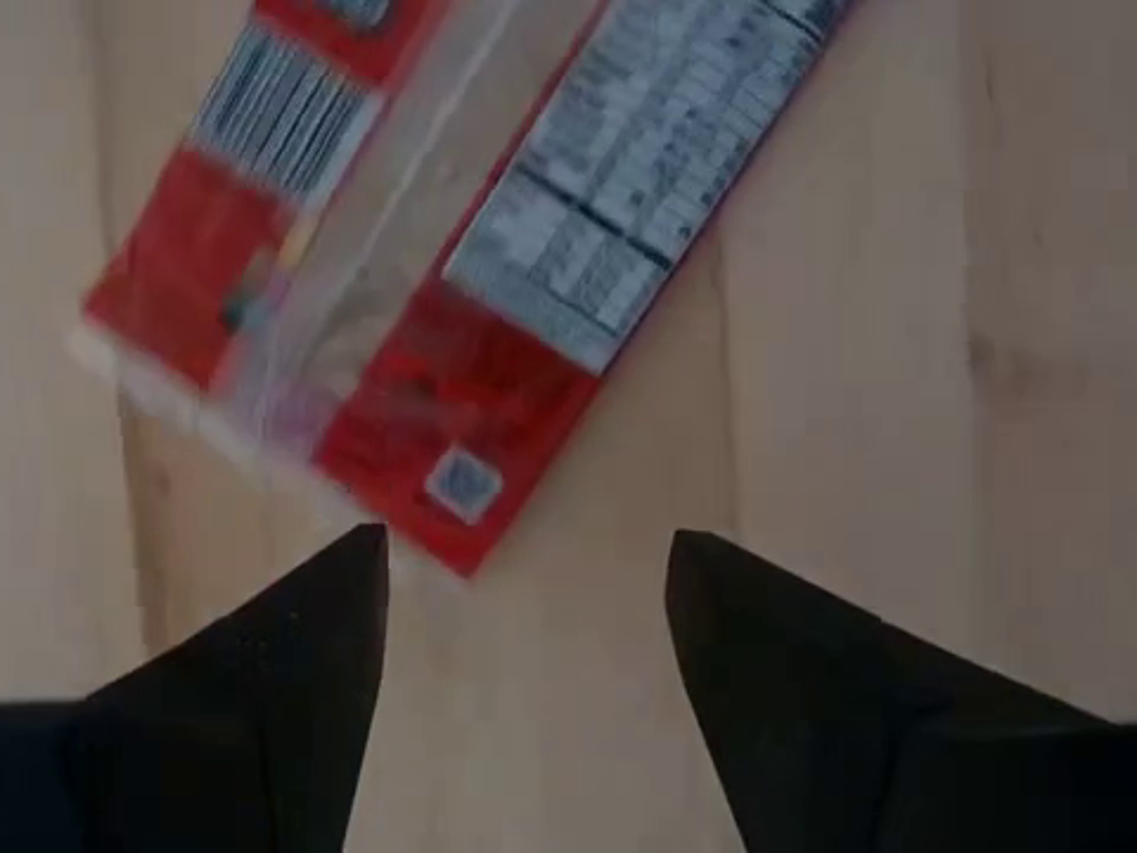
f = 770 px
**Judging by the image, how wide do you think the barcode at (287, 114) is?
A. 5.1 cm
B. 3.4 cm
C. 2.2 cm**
B. 3.4 cm

